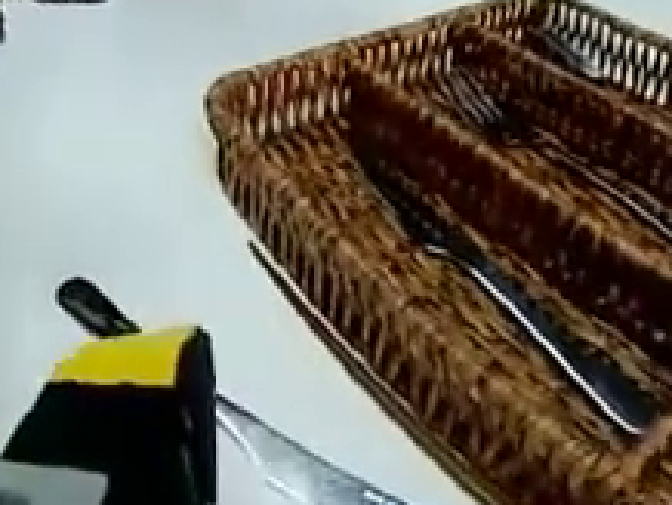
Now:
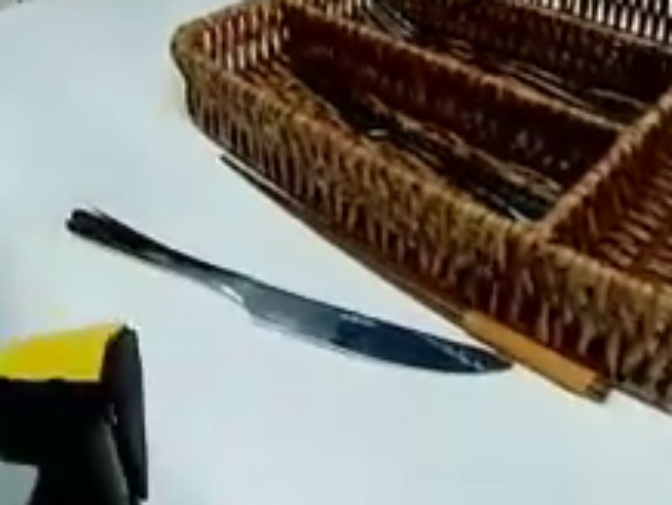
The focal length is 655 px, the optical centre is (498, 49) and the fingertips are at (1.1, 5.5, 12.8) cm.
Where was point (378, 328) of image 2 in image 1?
out of view
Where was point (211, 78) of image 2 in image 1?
[246, 158]
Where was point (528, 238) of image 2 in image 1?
[615, 481]
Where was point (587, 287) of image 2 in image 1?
out of view
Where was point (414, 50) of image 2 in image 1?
[498, 160]
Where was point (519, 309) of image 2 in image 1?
out of view
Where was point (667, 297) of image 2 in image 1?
out of view
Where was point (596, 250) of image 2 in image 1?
out of view
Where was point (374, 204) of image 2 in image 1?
[423, 372]
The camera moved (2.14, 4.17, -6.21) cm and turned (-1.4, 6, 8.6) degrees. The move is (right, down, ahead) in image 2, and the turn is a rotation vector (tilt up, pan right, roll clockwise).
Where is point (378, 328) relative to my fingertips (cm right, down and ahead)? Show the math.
In image 1: out of view, so can't triangulate
Depth by eye ≈ 23.2 cm
Right of the camera ≈ -4.6 cm
Down from the camera ≈ 10.7 cm
From the fingertips = (right, down, depth) - fingertips = (-4.6, 10.7, 23.2) - (1.1, 5.5, 12.8) = (-5.7, 5.2, 10.4) cm
Would the fingertips close on that exact spot? no
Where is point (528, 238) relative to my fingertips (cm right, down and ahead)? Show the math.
In image 1: (615, 481)
Lens distortion: too large to triangulate
Depth by eye ≈ 20.8 cm
Right of the camera ≈ 1.0 cm
Down from the camera ≈ 6.2 cm
From the fingertips = (right, down, depth) - fingertips = (1.0, 6.2, 20.8) - (1.1, 5.5, 12.8) = (-0.1, 0.7, 8.0) cm
Would the fingertips close on that exact spot? no
